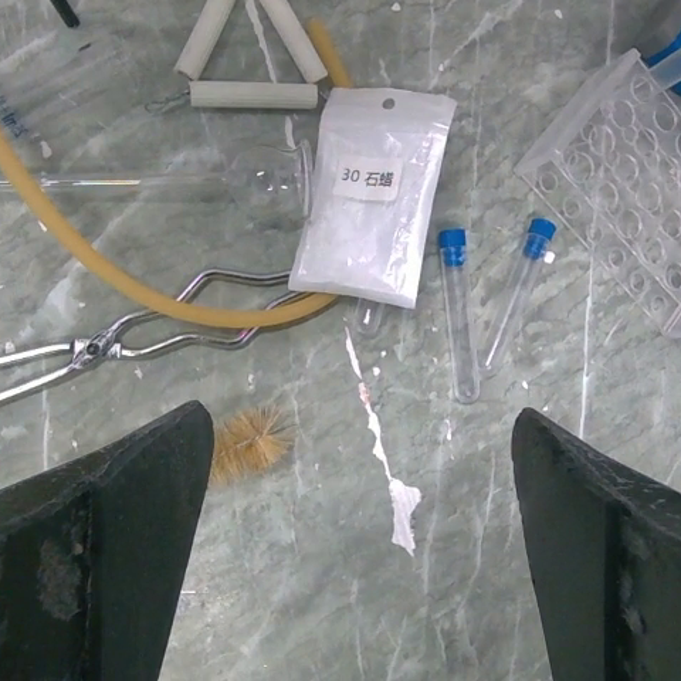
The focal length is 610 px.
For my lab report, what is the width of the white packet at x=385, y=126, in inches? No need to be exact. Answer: Approx. 2 in.
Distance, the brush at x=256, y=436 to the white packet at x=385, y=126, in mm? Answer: Approx. 144 mm.
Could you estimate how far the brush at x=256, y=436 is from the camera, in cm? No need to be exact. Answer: Approx. 26 cm.
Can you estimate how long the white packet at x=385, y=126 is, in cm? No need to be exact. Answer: Approx. 9 cm.
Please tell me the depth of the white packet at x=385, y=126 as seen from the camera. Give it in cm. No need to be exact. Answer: Approx. 27 cm.
